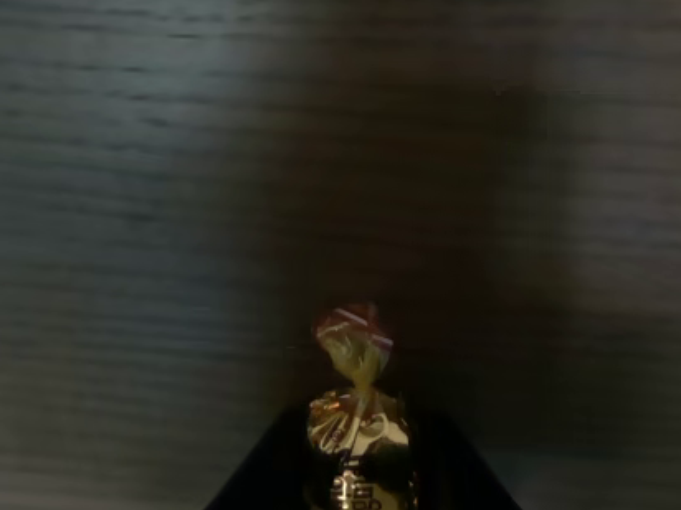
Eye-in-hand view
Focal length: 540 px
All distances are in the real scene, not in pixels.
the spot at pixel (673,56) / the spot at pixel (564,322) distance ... 1.7 in
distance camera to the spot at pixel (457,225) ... 3.2 in
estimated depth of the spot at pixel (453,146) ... 3.1 in
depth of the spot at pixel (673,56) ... 2.8 in
